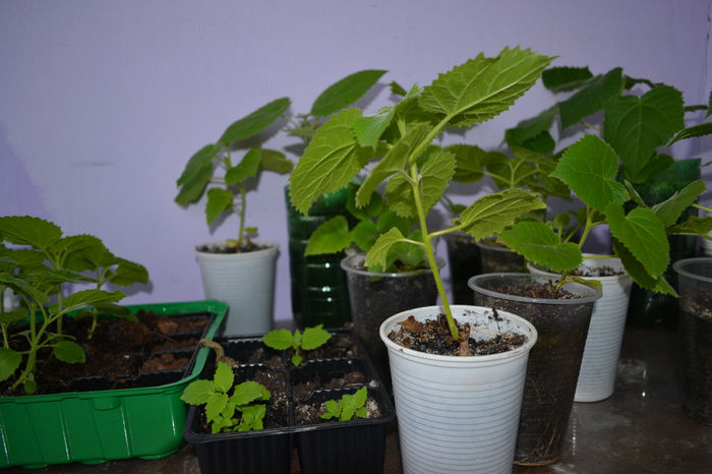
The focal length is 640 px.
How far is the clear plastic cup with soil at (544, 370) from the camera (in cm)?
34.7
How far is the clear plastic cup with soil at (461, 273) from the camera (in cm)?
54.4
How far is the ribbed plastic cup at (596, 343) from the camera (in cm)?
40.6
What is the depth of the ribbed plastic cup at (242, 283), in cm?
51.2
